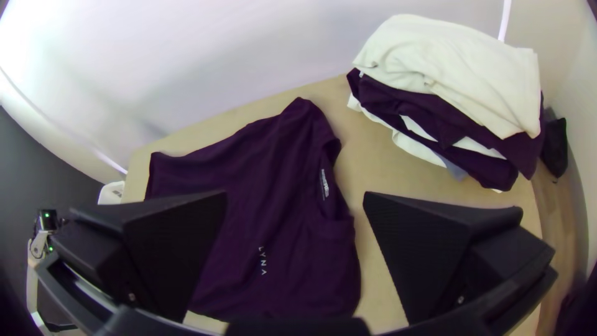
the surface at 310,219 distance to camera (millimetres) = 336
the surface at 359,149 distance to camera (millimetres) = 370
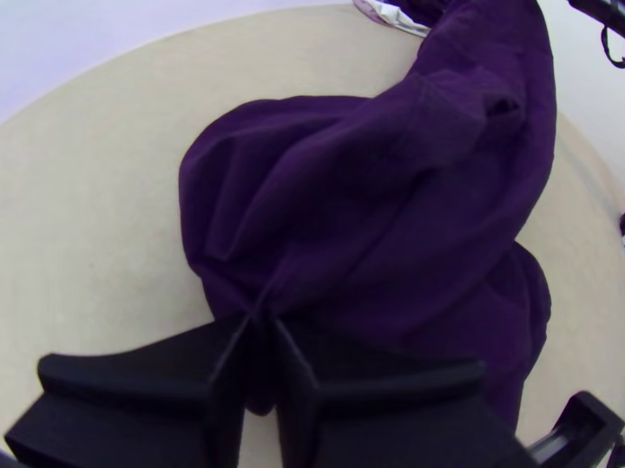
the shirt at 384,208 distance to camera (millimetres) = 133
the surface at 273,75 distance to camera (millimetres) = 252
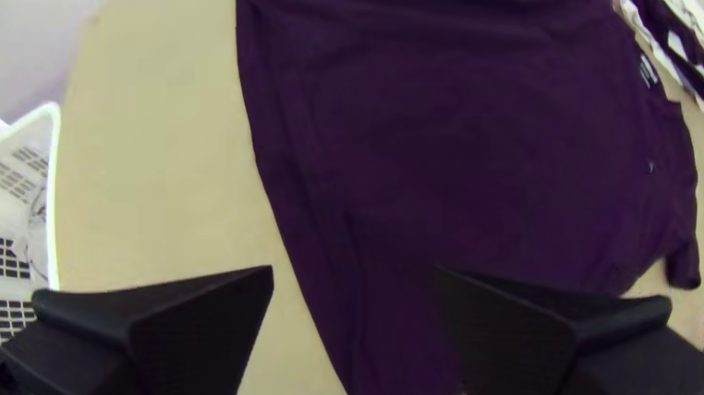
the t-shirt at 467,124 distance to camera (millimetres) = 269
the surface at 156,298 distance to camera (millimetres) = 57
